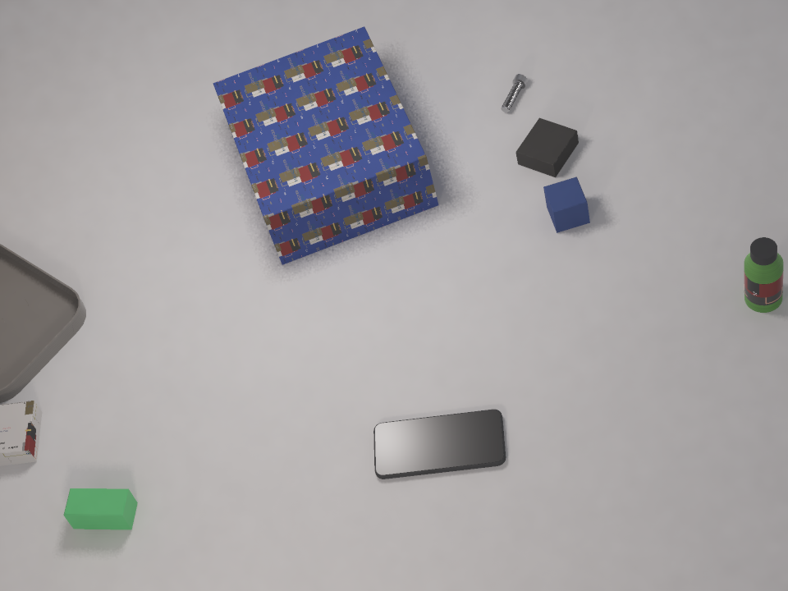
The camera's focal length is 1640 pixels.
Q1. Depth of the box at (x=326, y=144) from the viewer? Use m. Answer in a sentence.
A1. Its depth is about 2.05 m.

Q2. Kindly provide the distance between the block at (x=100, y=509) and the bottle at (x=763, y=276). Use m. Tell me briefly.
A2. Around 0.80 m, point to point.

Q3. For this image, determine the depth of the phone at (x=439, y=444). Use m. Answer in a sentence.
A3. Its depth is about 1.87 m.

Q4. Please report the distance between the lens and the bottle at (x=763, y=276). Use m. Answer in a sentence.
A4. It's roughly 1.85 m from the lens.

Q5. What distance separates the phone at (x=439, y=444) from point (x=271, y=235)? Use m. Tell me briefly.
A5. Somewhere around 0.35 m.

